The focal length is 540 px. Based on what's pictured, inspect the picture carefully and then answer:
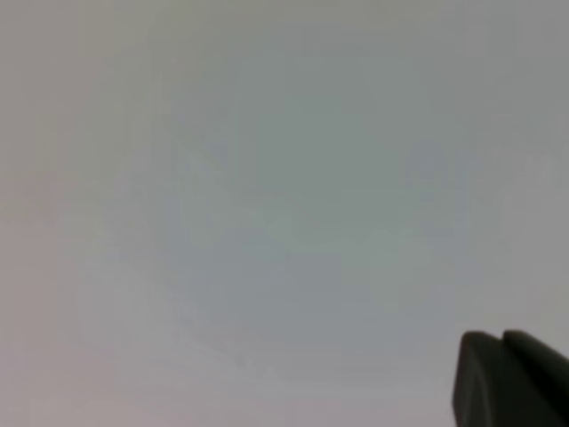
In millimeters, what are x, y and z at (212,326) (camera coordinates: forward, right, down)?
(456, -53, 82)

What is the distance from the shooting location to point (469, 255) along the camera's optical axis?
436mm

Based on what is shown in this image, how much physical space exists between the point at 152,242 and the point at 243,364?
0.429 ft

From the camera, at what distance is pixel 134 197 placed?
1.401 ft

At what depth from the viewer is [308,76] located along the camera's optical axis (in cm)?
40.1

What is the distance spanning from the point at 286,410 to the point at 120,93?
0.976ft

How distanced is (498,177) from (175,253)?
260 mm

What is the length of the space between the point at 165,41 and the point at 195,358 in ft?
0.845

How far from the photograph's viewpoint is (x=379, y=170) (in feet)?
1.372

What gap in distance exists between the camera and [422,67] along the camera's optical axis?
0.398 m

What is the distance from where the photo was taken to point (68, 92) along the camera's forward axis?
406 millimetres

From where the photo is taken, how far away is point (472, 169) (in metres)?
0.417

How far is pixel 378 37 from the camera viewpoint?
393 mm

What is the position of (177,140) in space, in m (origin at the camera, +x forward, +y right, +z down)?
(0.414, -0.074, -0.068)

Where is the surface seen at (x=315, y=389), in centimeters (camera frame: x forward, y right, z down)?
(47.3, 3.5, 13.9)

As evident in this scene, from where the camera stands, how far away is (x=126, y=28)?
393 millimetres

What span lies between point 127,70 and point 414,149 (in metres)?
0.223

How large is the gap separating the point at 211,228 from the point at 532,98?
261 mm
